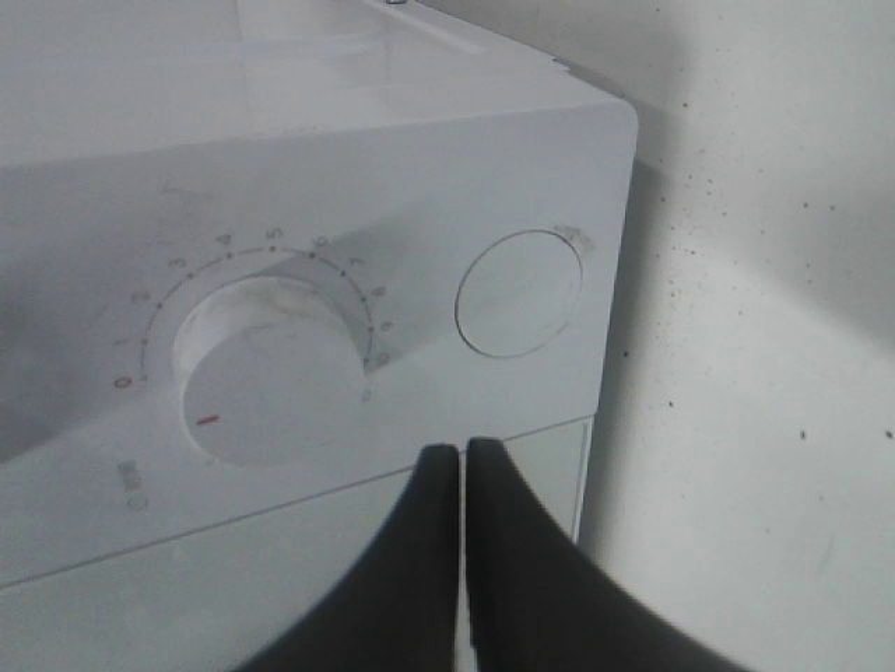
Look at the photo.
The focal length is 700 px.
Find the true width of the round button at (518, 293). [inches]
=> That'd be about 1.3 in.
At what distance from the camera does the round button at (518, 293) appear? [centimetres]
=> The camera is 16.3 cm from the round button at (518, 293).
